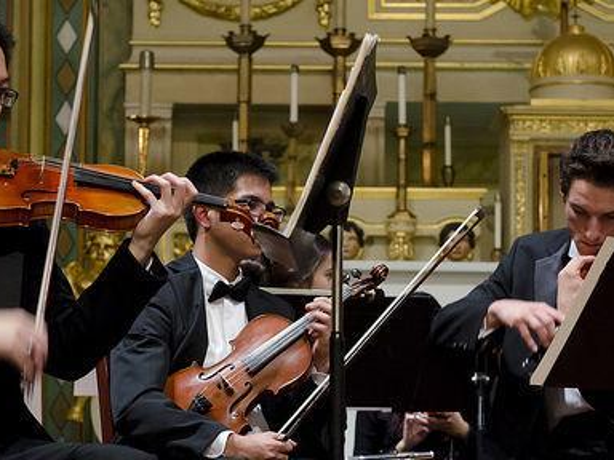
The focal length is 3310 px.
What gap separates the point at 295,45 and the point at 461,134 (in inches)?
38.4

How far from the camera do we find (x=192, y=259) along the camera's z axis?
807 centimetres

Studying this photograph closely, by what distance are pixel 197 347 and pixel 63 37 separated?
5.98 metres

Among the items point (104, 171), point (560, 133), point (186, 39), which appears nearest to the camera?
point (104, 171)

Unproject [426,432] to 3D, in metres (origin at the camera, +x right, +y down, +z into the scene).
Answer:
(0.34, 0.58, 9.50)

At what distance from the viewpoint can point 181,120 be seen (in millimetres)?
13624

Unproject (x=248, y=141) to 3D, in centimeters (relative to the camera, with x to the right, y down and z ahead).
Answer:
(-21, -32, 1201)

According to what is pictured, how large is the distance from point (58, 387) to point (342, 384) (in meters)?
6.69

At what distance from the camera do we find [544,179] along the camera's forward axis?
10.9m

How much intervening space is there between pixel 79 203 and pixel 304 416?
1184 millimetres

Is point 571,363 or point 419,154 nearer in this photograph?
point 571,363

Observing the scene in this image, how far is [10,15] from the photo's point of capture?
13348 millimetres

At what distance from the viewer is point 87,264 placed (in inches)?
444

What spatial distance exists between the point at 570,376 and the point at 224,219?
93cm

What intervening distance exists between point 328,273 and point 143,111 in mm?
2342

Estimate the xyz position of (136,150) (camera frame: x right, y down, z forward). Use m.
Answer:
(-0.68, -0.31, 13.13)

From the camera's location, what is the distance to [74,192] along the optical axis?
634cm

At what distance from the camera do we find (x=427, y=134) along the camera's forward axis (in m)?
11.7

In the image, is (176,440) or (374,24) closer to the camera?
(176,440)

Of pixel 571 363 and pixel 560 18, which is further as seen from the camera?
pixel 560 18

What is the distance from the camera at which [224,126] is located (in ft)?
44.8

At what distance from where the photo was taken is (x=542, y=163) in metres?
10.9

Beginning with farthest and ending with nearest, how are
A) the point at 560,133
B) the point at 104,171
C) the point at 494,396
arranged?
the point at 560,133
the point at 494,396
the point at 104,171
